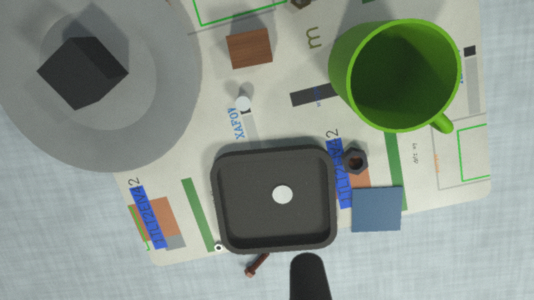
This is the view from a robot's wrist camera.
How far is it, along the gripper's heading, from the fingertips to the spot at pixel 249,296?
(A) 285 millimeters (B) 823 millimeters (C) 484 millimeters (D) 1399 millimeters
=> (A)
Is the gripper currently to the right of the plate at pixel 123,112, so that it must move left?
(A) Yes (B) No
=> (A)
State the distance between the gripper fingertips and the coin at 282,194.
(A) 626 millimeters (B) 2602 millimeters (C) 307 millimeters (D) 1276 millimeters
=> (C)
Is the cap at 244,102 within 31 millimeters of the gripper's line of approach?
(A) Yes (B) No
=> (A)
